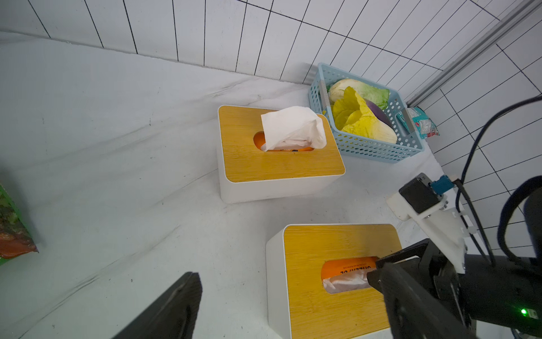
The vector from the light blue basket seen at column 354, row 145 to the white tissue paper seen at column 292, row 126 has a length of 24 cm.
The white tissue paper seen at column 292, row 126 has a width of 7 cm.
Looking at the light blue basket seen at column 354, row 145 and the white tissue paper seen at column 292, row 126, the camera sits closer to the white tissue paper.
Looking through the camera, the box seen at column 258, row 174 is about 27 cm away.
